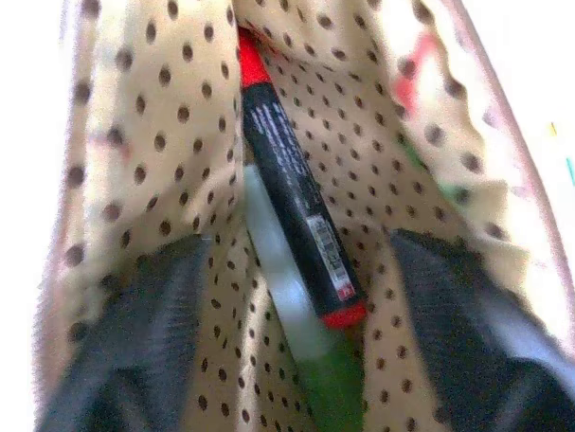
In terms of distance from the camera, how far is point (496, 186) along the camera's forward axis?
72mm

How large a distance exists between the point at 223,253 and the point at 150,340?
0.223 ft

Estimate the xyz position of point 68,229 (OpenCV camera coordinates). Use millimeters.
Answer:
(-41, 3, 68)

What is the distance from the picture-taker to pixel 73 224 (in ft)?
0.224

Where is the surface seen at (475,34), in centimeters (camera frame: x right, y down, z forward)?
(3.4, -3.3, 6.7)

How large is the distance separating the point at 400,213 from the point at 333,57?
52 millimetres

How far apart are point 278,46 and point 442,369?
10.7 cm

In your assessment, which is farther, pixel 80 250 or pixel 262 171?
pixel 262 171

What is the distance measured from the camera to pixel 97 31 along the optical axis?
0.066 meters

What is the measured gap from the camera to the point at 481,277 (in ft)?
0.244

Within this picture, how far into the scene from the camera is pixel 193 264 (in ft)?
0.258

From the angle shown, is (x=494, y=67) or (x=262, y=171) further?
(x=262, y=171)

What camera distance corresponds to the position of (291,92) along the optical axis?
0.459ft

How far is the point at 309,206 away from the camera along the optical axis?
0.450 ft

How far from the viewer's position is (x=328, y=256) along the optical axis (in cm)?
13.3

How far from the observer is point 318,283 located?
133mm

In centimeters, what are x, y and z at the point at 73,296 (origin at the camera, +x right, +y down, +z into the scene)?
(-4.1, 1.5, 7.1)

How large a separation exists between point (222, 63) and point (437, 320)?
8.6cm

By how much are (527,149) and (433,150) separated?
0.017m

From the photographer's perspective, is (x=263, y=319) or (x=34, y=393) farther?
(x=263, y=319)

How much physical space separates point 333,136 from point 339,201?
0.024m
